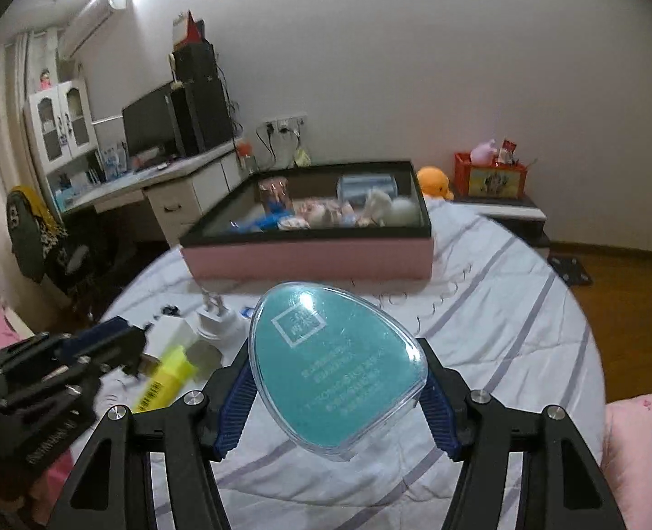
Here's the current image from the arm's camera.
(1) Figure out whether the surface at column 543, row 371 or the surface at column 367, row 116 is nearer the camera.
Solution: It looks like the surface at column 543, row 371 is nearer.
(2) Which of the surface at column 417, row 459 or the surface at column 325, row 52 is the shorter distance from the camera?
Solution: The surface at column 417, row 459 is closest.
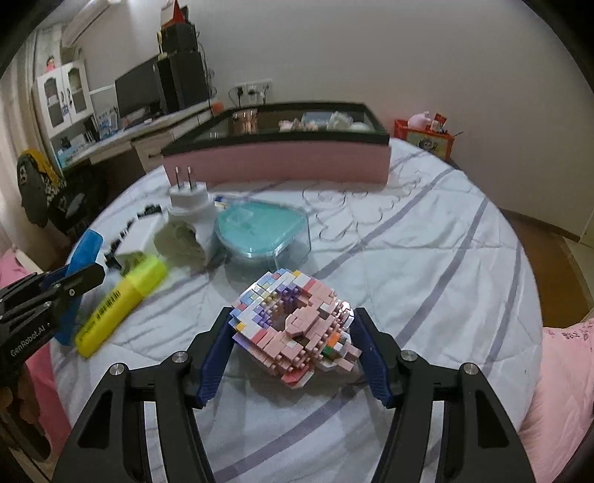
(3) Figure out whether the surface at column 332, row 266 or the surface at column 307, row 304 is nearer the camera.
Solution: It looks like the surface at column 307, row 304 is nearer.
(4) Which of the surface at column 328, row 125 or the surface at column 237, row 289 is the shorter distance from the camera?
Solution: The surface at column 237, row 289 is closest.
